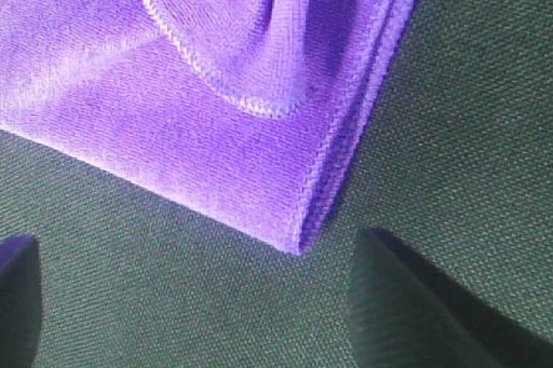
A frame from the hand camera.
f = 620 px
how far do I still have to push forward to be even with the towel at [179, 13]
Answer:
11.8 centimeters
